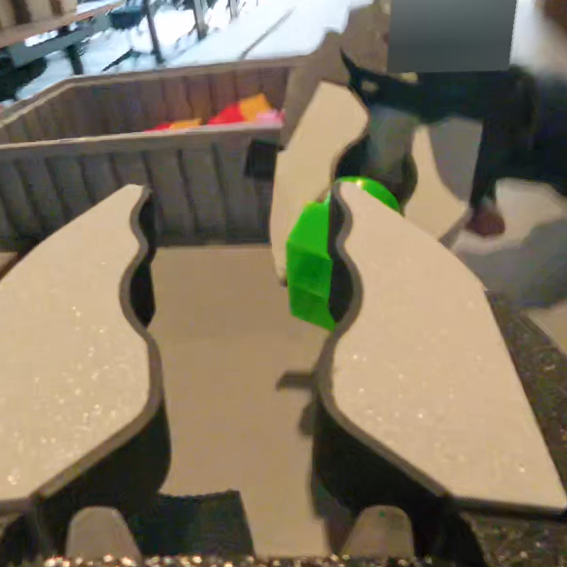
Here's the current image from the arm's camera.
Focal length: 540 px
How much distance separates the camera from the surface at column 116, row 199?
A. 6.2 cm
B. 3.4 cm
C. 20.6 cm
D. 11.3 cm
D.
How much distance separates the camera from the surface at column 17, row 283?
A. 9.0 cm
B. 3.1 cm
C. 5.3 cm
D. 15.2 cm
A.
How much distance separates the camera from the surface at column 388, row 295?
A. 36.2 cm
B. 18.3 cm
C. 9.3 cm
C.
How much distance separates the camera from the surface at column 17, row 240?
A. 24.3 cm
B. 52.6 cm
B.
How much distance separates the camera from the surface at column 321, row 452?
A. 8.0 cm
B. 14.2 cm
A.
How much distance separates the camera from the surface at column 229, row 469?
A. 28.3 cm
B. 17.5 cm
A.
